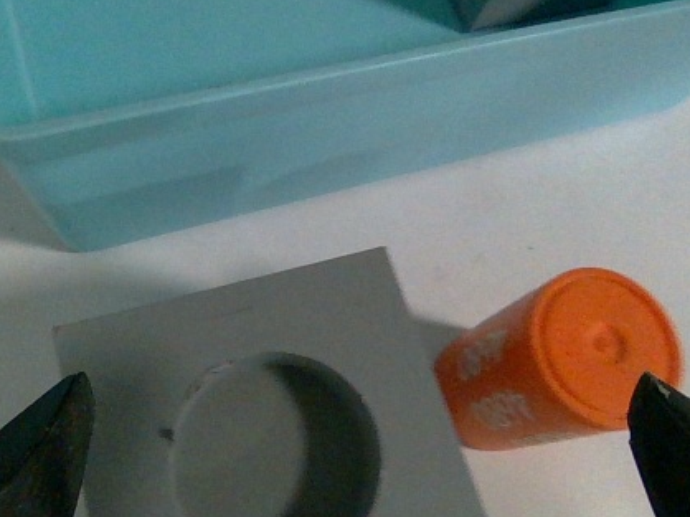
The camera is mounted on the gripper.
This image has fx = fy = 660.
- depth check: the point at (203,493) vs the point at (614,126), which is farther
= point at (614,126)
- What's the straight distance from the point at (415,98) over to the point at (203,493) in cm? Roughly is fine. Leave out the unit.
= 13
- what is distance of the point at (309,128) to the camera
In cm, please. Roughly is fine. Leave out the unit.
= 20
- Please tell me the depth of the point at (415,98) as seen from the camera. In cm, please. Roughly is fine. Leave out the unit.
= 21
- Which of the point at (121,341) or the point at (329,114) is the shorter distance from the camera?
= point at (121,341)
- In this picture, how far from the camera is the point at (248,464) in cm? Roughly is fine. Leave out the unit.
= 17
